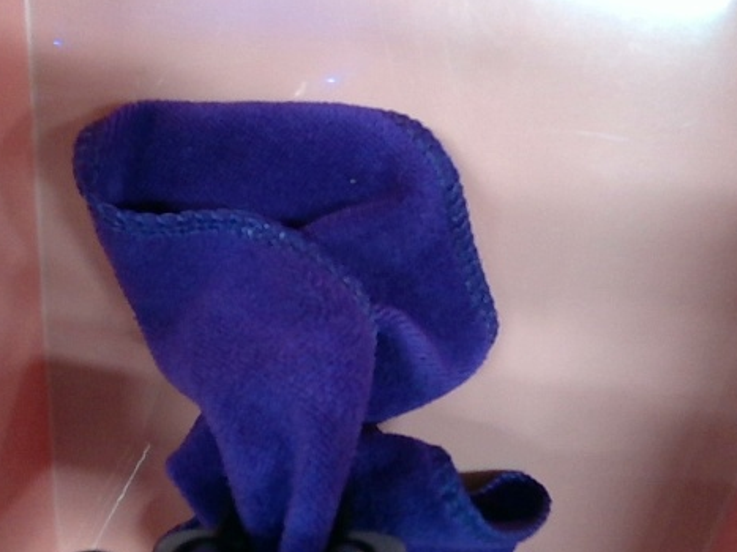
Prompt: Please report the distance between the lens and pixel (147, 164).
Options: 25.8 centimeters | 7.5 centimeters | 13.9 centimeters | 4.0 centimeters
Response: 13.9 centimeters

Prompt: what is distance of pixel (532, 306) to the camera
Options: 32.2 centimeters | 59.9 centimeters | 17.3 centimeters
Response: 17.3 centimeters

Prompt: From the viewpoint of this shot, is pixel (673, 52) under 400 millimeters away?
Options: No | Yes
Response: Yes

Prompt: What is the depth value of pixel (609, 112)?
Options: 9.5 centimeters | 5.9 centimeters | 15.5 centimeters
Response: 15.5 centimeters

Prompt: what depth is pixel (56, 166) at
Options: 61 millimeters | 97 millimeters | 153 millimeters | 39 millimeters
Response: 153 millimeters

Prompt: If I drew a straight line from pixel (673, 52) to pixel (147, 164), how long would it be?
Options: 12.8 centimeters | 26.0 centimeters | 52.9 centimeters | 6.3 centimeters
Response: 12.8 centimeters

